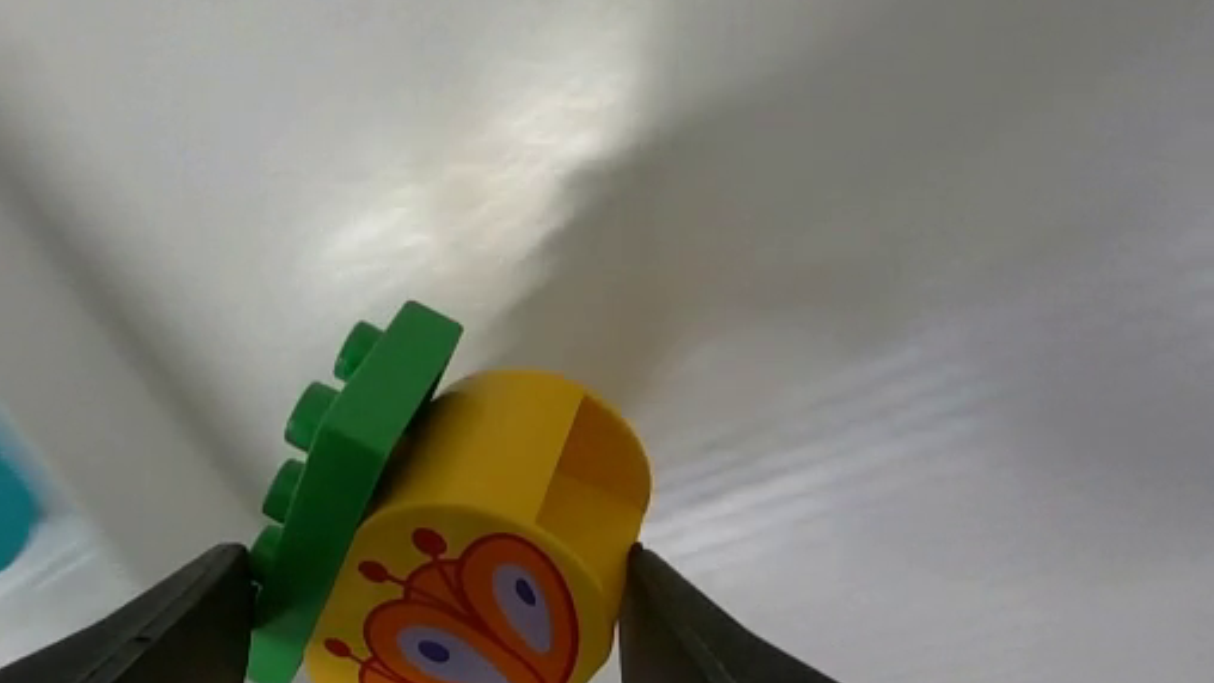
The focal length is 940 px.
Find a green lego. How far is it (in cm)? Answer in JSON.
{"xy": [345, 431], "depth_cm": 11.8}
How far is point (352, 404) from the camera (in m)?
0.12
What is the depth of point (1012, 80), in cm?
13.9
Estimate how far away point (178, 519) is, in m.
0.22
